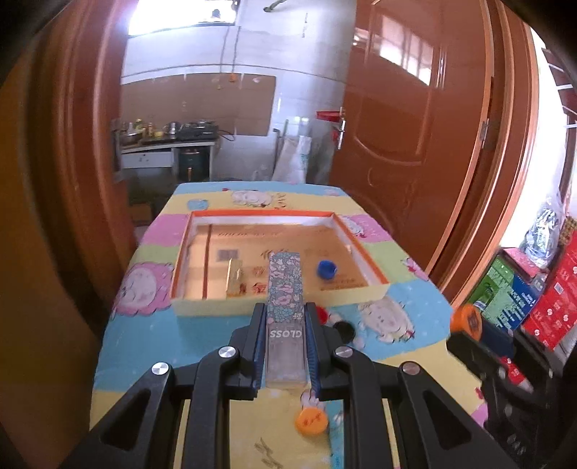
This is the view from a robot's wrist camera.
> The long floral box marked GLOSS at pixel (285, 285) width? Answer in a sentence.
I'd put it at 1.9 centimeters.
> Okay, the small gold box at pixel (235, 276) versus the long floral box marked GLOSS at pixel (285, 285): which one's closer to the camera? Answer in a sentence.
It looks like the long floral box marked GLOSS is nearer.
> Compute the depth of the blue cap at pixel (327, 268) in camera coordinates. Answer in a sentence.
That's 34.1 centimeters.
